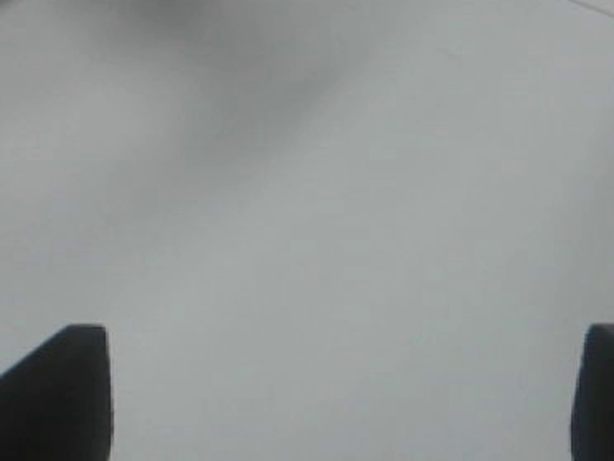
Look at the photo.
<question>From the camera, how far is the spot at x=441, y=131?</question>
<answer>43.3 centimetres</answer>
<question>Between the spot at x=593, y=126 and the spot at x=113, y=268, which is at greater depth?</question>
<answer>The spot at x=593, y=126</answer>
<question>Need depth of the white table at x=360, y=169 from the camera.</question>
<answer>41.4 centimetres</answer>
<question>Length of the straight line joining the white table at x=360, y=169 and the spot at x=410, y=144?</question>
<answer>3.3 centimetres</answer>
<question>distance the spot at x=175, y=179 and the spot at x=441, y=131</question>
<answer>14.1 centimetres</answer>
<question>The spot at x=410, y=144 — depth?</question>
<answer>42.6 centimetres</answer>
